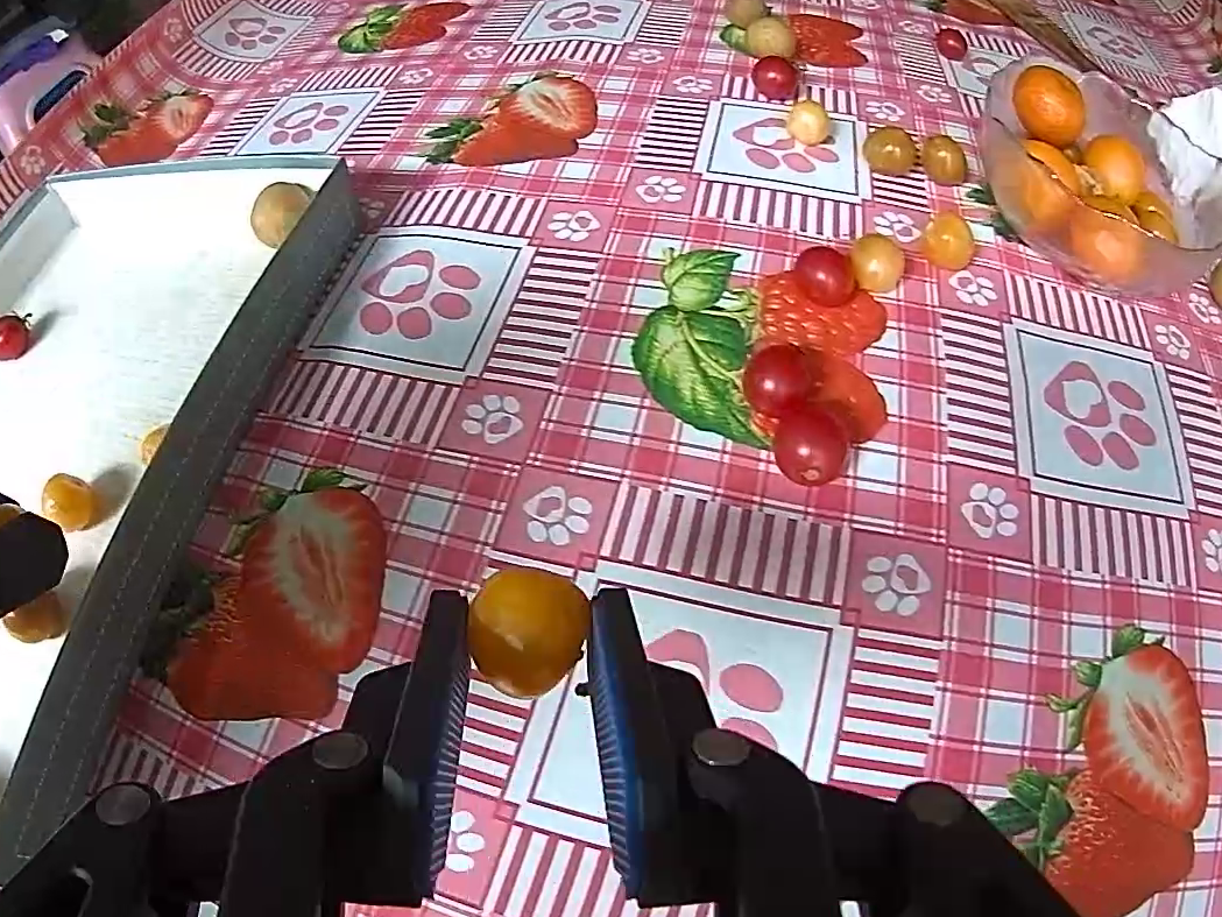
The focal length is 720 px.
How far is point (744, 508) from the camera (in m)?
0.20
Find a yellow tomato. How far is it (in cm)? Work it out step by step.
Pixel: (525, 634)
Endpoints: (507, 693), (543, 571)
Span in pixels = √((543 − 507)² + (693 − 571)²) = 127 px
Actual span ≈ 2.2 cm
Depth = focal length × actual span ÷ span in pixels = 720 × 2.2 ÷ 127 = 12.5 cm
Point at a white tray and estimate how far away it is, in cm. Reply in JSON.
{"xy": [163, 314], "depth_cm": 28.1}
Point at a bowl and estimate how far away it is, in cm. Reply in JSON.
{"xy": [1095, 245], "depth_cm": 18.8}
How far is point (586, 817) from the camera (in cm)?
15.6
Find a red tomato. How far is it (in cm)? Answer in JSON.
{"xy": [810, 439], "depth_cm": 18.5}
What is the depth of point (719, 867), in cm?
6.6
